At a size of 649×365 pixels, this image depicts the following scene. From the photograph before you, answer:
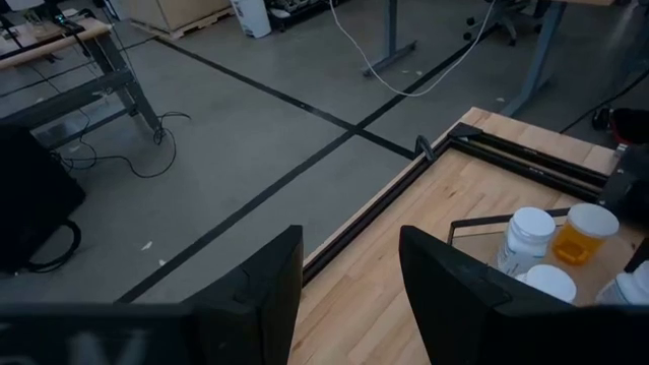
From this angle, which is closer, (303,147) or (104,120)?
(303,147)

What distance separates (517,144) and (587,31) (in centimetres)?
323.8

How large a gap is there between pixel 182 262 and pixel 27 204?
36.13 inches

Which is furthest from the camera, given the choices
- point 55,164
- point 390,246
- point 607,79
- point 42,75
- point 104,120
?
point 42,75

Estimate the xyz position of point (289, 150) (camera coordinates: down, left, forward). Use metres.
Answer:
(-0.216, 0.238, 2.267)

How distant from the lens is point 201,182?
212.8cm

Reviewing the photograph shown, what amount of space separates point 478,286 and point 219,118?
111.41 inches

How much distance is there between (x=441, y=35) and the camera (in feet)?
11.017

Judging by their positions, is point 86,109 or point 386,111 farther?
point 86,109

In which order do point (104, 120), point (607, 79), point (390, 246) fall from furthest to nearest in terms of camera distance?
point (104, 120) → point (607, 79) → point (390, 246)

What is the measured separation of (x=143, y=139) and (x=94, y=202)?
675 millimetres

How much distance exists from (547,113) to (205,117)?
2.560m

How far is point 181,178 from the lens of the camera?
218.7 centimetres

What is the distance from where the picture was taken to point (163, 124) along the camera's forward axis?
8.958ft

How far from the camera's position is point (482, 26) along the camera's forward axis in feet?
10.426

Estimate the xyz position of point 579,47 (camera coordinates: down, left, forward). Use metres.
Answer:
(-1.155, -2.178, 2.778)

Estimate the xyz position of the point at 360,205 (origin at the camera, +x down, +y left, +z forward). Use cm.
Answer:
(13.0, -19.7, 182.6)

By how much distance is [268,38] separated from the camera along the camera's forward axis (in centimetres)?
386.4

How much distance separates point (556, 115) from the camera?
85.71 inches

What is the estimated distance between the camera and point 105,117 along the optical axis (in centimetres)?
270.1

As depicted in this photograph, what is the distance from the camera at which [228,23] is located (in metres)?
4.439

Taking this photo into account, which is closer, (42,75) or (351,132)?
(351,132)

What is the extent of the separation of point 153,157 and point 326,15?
2922 mm
